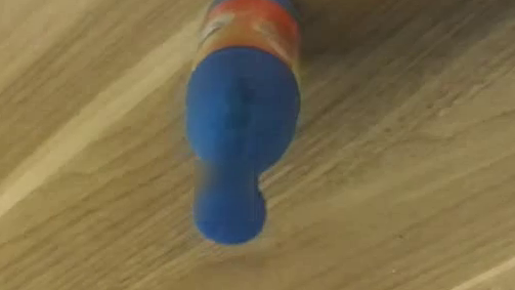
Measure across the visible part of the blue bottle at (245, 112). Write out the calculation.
True size ≈ 3.1 cm
Endpoints: (184, 112), (299, 112)
Size in pixels = 299 − 184 = 115 px
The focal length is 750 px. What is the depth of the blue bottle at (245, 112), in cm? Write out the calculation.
Depth = focal length × true size / size in pixels = 750 × 3.1 / 115 = 20.2 cm
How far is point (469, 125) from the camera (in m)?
0.277
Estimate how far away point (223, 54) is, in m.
0.209
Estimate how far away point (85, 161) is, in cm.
30.6
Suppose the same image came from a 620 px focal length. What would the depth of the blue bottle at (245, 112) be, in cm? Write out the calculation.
Depth = focal length × true size / size in pixels = 620 × 3.1 / 115 = 16.7 cm
